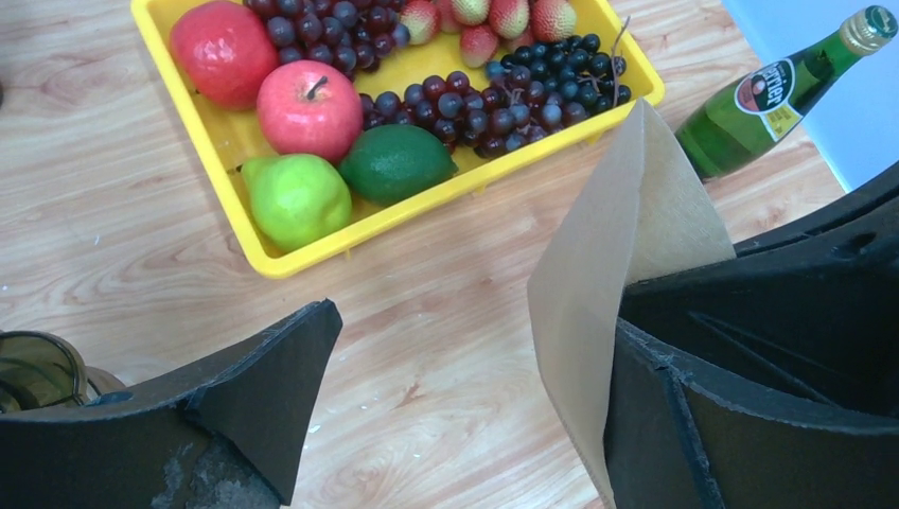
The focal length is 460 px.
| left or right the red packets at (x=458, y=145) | Not in frame |
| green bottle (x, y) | (x=775, y=101) |
